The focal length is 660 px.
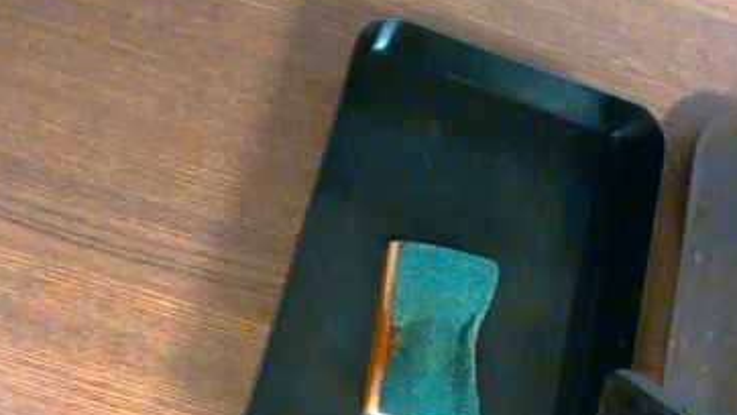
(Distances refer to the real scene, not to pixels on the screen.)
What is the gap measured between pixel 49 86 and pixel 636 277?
0.348m

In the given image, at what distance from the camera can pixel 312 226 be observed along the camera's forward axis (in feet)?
1.227

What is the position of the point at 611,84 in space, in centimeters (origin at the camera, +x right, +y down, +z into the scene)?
(15.7, -8.1, 45.3)

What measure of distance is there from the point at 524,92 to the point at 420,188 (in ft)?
0.299

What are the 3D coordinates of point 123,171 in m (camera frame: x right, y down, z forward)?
(-0.136, -0.019, 0.352)

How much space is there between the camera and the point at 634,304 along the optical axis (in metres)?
0.393

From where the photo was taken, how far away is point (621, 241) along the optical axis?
41.2 cm

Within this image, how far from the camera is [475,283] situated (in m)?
0.373

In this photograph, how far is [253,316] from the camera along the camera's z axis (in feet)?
1.168

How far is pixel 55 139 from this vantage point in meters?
0.345

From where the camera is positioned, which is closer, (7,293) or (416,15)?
(7,293)

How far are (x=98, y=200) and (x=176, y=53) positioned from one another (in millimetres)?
98

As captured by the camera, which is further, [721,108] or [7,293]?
[721,108]

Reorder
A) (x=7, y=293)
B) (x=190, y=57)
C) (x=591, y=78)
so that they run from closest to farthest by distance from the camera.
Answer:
1. (x=7, y=293)
2. (x=190, y=57)
3. (x=591, y=78)

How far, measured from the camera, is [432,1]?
43.0 cm

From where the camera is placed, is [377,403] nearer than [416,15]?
Yes

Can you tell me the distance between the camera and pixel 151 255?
0.347 meters

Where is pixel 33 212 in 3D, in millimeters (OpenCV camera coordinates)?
(-179, 3, 334)

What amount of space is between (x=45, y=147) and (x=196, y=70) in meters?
0.096

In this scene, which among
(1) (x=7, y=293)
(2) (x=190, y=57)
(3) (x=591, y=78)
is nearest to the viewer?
(1) (x=7, y=293)

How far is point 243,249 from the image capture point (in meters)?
0.362

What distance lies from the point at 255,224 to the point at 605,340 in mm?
209

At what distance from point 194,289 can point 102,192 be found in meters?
0.074
